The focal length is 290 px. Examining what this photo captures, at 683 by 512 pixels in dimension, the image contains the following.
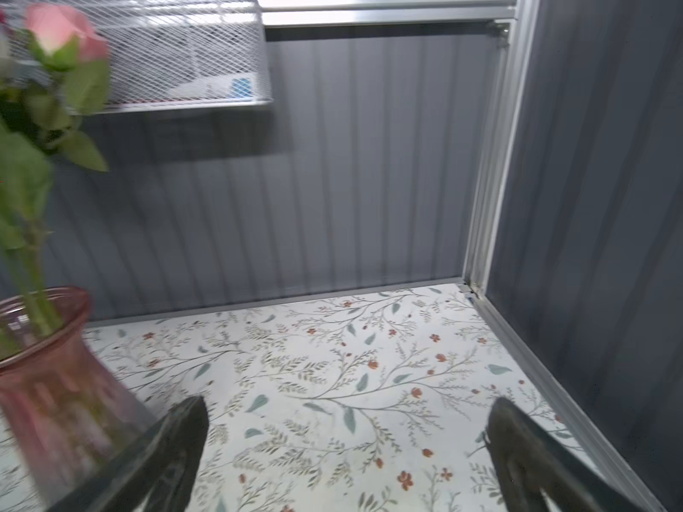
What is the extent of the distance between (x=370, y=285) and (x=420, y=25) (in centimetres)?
45.0

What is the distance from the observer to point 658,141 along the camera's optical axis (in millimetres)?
276

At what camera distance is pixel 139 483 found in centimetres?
6.3

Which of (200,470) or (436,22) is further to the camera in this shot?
(436,22)

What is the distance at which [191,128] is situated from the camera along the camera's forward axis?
18.34 inches

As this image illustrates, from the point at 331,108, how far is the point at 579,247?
0.411 meters

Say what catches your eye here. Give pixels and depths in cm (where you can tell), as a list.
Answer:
- pink rose (59, 31): 25.9 cm
- pink glass vase (54, 399)

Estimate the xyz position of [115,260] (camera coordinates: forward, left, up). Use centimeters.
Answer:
(55.8, 43.0, -0.8)

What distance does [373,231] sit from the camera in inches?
22.97

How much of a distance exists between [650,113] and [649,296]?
17.7 cm

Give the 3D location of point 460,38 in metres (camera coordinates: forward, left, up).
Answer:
(0.440, -0.187, 0.321)

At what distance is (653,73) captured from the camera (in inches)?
10.76

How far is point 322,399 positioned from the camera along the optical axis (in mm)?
405

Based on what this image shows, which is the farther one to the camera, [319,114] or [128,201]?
[128,201]

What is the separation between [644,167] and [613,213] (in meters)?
0.055

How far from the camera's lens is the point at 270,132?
47.9 cm

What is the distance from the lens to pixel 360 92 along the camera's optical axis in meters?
0.463

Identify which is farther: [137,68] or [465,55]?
[465,55]
